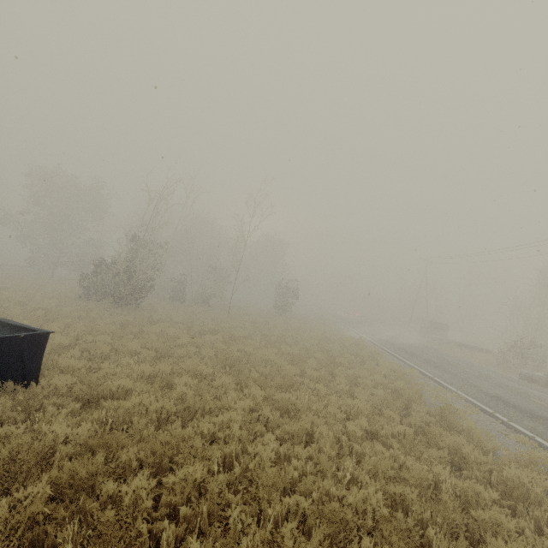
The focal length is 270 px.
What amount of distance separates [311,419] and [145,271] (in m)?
16.7

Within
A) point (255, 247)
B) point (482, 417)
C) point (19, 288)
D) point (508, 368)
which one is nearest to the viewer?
point (482, 417)

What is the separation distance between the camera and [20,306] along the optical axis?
15023mm

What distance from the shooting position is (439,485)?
18.2 feet

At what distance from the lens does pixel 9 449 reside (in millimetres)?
4152

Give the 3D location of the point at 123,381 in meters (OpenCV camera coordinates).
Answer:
(-4.06, 2.91, 7.41)

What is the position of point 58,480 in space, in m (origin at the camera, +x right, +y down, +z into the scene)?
(-3.09, 2.97, 3.94)

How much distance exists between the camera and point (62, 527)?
3.36 metres

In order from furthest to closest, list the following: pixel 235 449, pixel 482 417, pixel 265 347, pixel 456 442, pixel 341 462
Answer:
1. pixel 265 347
2. pixel 482 417
3. pixel 456 442
4. pixel 341 462
5. pixel 235 449

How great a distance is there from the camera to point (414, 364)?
16953mm

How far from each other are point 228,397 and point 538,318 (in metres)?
30.5

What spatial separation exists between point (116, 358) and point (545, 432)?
564 inches

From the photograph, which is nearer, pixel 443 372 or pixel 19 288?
pixel 443 372

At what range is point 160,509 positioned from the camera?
3.91 m

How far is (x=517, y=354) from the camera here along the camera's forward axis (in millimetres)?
21734

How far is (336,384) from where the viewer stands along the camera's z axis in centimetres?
1049

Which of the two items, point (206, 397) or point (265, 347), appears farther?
point (265, 347)

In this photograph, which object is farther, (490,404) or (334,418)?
(490,404)

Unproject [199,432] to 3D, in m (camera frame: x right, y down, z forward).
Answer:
(-1.60, 3.44, 5.93)

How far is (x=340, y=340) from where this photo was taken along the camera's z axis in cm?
1942

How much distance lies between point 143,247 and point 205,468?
74.4 feet
